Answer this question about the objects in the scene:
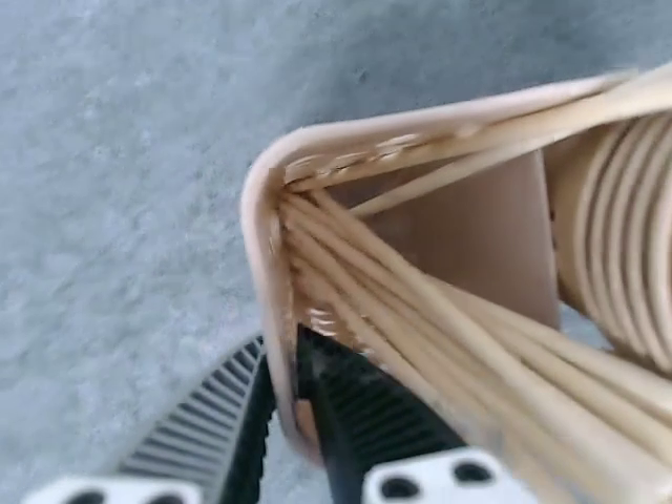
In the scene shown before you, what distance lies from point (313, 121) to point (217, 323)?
0.119 metres

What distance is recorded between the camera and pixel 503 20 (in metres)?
0.222

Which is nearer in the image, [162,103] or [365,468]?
[365,468]

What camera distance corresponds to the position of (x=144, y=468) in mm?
80

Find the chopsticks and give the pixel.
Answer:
(420, 316)

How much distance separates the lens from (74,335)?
0.888 feet

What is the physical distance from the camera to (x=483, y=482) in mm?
73

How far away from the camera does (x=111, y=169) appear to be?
0.821 ft

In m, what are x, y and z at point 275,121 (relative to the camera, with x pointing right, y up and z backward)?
(-0.025, 0.063, -0.242)

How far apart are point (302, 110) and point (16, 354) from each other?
212 millimetres

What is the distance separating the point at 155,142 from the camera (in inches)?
9.70

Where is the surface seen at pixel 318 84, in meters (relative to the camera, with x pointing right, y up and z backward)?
(-0.003, 0.080, -0.237)

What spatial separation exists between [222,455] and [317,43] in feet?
0.667

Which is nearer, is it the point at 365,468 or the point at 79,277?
the point at 365,468

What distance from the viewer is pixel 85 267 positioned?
0.262 m

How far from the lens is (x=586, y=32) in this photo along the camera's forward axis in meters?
0.220

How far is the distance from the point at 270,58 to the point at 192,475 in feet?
0.672
